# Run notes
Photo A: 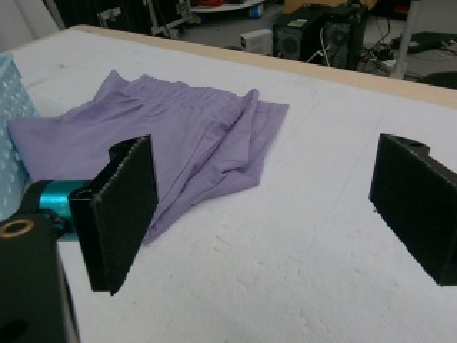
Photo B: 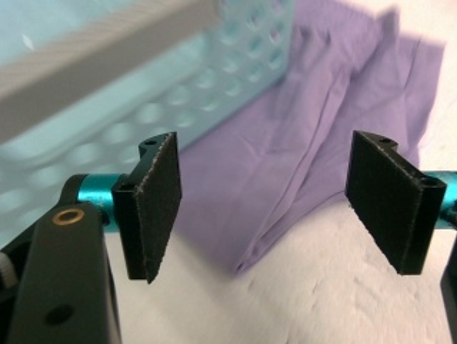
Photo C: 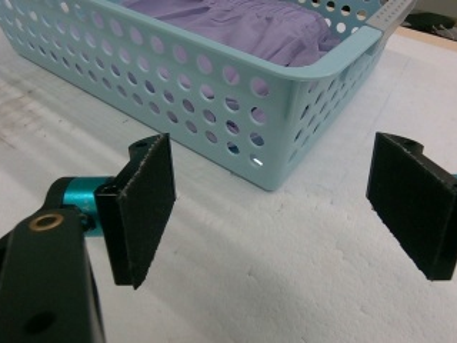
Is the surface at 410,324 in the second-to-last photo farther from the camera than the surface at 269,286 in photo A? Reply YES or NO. NO
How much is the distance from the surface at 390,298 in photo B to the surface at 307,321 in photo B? roughly 1.5 in
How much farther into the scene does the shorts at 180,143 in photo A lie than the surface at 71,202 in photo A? roughly 8.5 in
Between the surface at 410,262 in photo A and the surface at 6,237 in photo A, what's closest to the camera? the surface at 6,237 in photo A
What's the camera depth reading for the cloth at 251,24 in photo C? roughly 11.2 in
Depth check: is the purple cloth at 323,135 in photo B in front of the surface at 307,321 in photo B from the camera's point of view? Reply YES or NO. NO
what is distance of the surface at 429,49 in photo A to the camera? roughly 73.5 in
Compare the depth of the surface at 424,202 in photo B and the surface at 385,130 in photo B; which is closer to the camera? the surface at 424,202 in photo B
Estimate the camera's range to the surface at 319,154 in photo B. roughly 6.6 in
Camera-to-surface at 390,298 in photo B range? roughly 5.3 in
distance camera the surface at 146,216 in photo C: roughly 3.4 in
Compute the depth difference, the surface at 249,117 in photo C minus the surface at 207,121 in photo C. roughly -0.9 in
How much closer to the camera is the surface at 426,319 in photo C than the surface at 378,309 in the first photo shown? 2.0 in
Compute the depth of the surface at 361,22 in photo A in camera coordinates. roughly 62.5 in
